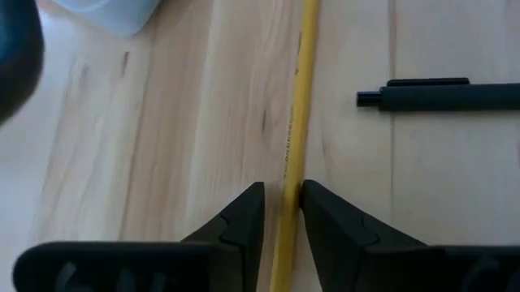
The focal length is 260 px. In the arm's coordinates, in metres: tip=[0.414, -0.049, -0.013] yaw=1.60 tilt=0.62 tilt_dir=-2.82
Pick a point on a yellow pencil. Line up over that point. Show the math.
Yellow pencil: pixel (294, 129)
Where the gripper would land: (286, 194)
Offset right in the image ≈ 0.006 m
Offset up in the image ≈ 0.025 m
Image right, in the arm's axes = (cos(yaw), sin(yaw)) = (cos(1.60), sin(1.60)) = (-0.029, 1.000)
Image up, in the arm's axes = (-sin(yaw), cos(yaw)) = (-1.000, -0.029)
Move = offset right * image right + offset up * image up = 0.006 * (-0.029, 1.000) + 0.025 * (-1.000, -0.029) = (-0.025, 0.005) m
Goal = tip + move = (0.414, -0.049) + (-0.025, 0.005) = (0.389, -0.044) m
Distance to move = sqrt((-0.025)^2 + 0.005^2) = 0.025 m
Lined up before moving (within 0.02 m)? 0.025 >= 0.02, so no
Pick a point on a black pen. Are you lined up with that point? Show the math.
Black pen: pixel (444, 94)
Where the gripper would land: (286, 194)
Offset right in the image ≈ 0.059 m
Offset up in the image ≈ 0.033 m
Image right, in the arm's axes = (cos(yaw), sin(yaw)) = (cos(1.60), sin(1.60)) = (-0.029, 1.000)
Image up, in the arm's axes = (-sin(yaw), cos(yaw)) = (-1.000, -0.029)
Move = offset right * image right + offset up * image up = 0.059 * (-0.029, 1.000) + 0.033 * (-1.000, -0.029) = (-0.035, 0.058) m
Goal = tip + move = (0.414, -0.049) + (-0.035, 0.058) = (0.379, 0.009) m
Distance to move = sqrt((-0.035)^2 + 0.058^2) = 0.068 m
Lined up (within 0.02 m)? 0.068 >= 0.02, so no
